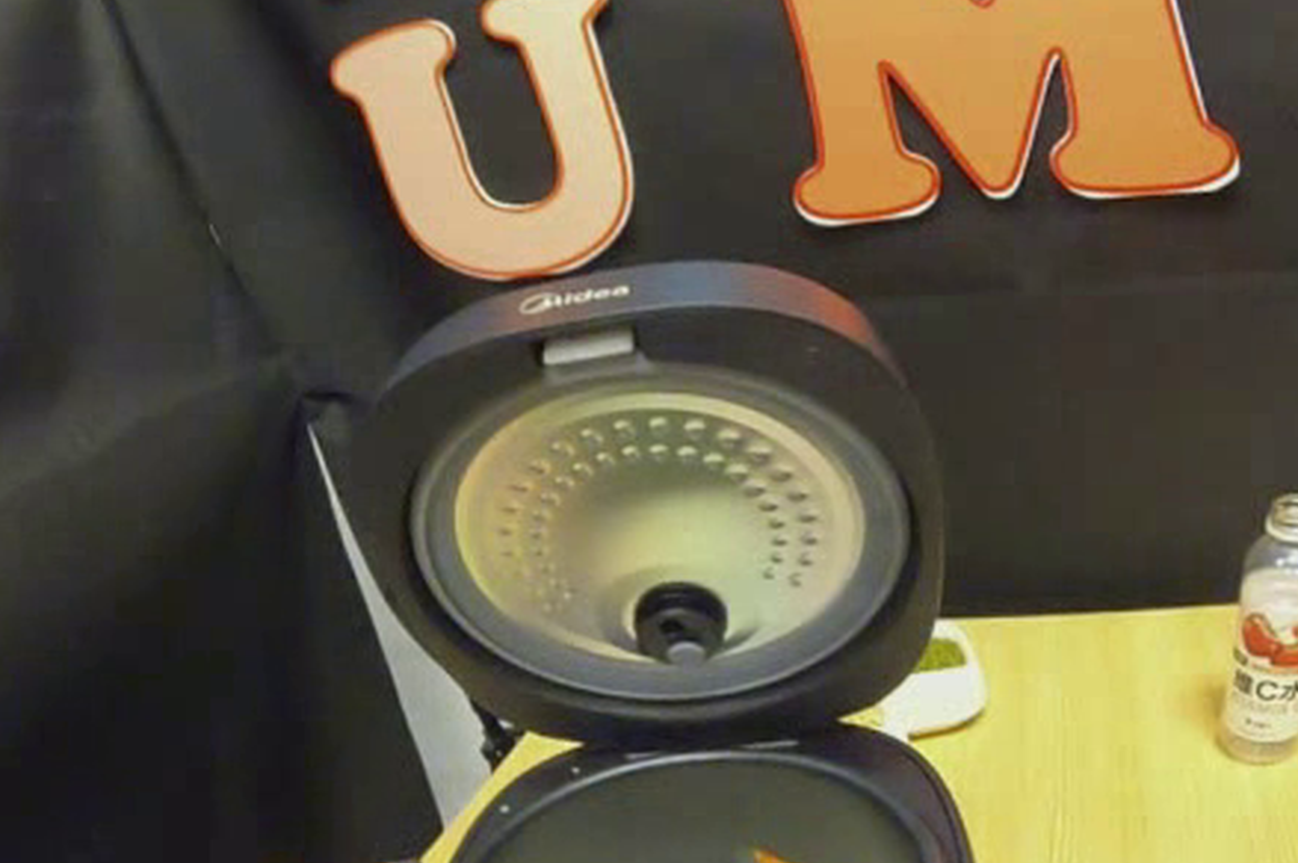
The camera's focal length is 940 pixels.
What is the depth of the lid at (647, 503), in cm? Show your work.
Physical span ≈ 23.0 cm
Edges: (355, 524), (936, 484)
Apparent span = √((936 - 355)² + (524 - 484)²) = 582 px
Distance = focal length · physical span / apparent span = 940 · 23.0 / 582 = 37.1 cm
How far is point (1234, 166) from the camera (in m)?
0.53
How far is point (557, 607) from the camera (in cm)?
42.4
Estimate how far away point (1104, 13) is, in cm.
51.2
